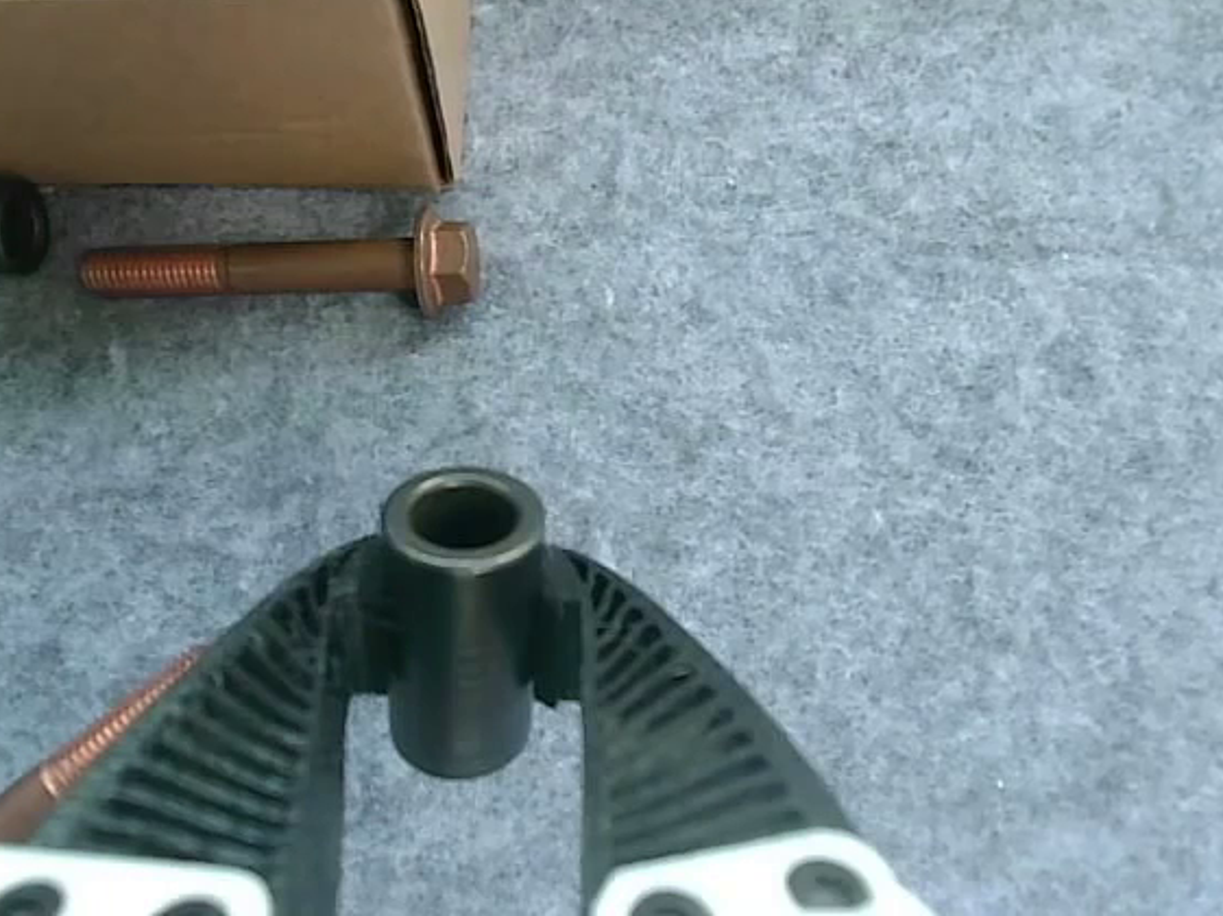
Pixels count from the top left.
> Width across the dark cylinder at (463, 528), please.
15 millimeters
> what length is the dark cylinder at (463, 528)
39 millimeters
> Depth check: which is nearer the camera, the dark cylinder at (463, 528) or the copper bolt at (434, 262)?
The dark cylinder
